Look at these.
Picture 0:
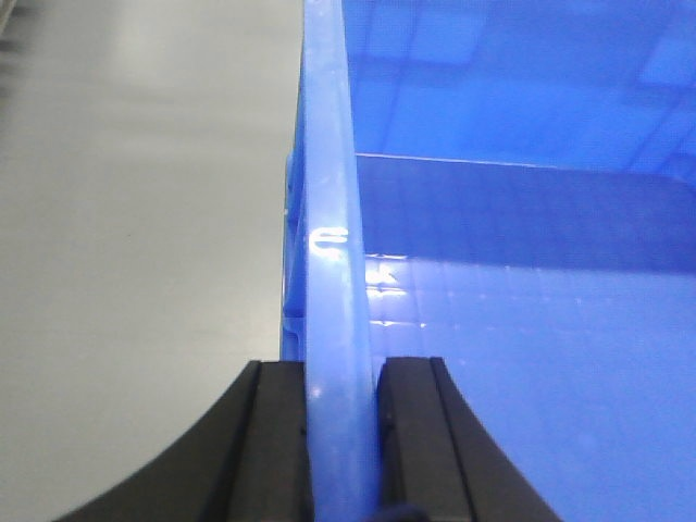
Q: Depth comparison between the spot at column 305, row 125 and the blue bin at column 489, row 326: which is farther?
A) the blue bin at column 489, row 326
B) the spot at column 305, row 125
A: A)
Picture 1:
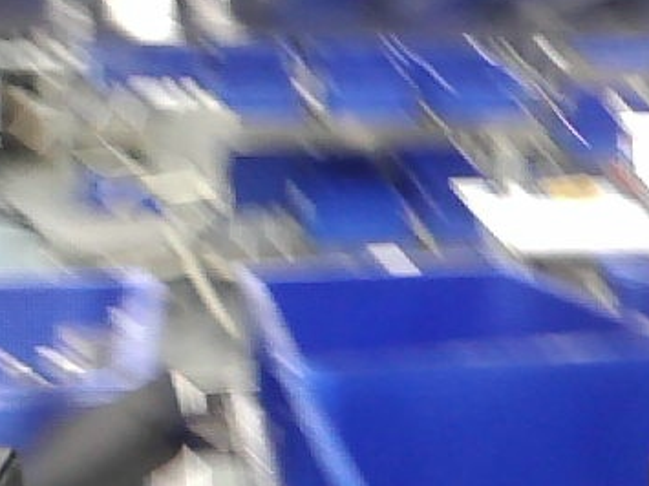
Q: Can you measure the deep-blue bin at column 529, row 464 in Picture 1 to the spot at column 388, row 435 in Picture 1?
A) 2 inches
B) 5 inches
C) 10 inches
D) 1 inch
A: B)
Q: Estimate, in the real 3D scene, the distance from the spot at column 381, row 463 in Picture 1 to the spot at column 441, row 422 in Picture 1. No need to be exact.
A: 2 inches
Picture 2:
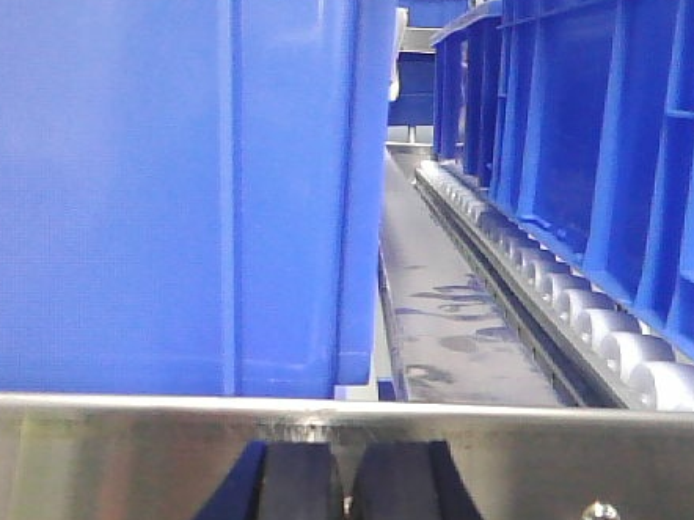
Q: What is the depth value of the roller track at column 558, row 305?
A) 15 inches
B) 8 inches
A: A)
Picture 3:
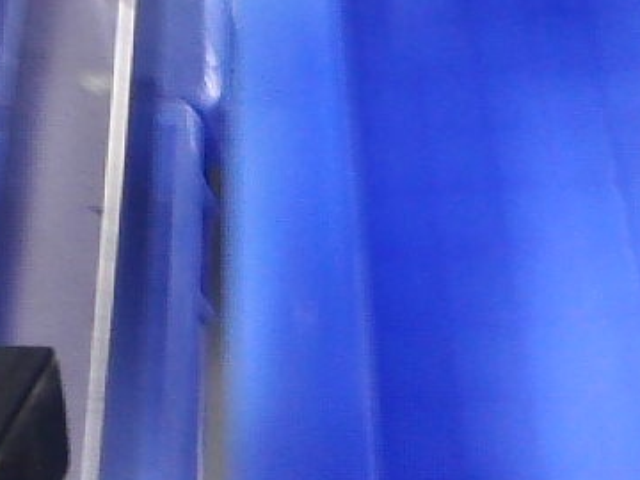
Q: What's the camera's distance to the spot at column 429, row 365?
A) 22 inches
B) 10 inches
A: B)
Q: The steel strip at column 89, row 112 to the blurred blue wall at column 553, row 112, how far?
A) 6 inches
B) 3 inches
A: A)
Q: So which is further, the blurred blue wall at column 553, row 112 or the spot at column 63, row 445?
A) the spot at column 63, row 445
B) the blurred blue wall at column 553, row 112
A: B)
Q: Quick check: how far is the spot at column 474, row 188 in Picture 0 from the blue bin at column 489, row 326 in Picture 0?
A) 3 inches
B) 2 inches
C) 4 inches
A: C)
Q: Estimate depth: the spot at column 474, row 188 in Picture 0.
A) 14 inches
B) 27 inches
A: A)
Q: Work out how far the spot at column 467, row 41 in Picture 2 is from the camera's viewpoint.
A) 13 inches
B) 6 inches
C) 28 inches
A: C)
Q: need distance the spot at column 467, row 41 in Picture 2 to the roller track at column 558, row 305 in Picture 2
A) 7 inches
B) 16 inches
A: B)
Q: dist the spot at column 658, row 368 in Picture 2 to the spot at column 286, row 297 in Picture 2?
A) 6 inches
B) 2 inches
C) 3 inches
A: A)
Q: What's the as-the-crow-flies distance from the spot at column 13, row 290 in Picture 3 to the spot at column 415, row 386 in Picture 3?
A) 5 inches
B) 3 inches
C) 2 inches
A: A)
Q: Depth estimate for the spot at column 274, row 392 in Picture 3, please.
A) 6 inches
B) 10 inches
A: A)
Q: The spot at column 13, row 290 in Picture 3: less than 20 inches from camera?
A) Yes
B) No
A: A)
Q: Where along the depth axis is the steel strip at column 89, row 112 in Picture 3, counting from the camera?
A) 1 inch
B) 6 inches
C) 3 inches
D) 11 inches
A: D)
